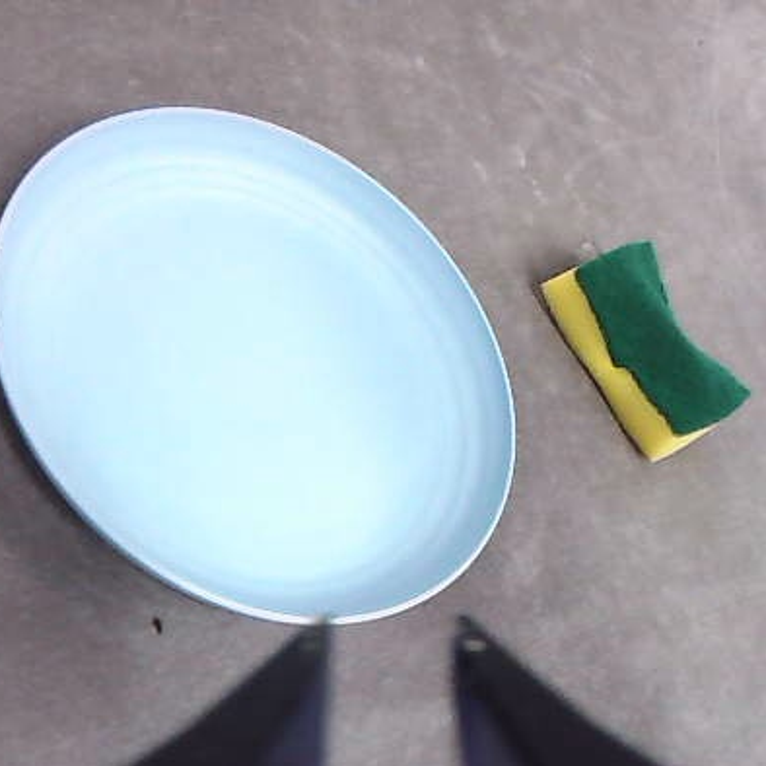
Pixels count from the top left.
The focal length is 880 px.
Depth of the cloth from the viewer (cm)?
43.5
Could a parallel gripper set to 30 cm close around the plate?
yes
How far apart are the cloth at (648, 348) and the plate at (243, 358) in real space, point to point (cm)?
21.1
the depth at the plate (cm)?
32.9
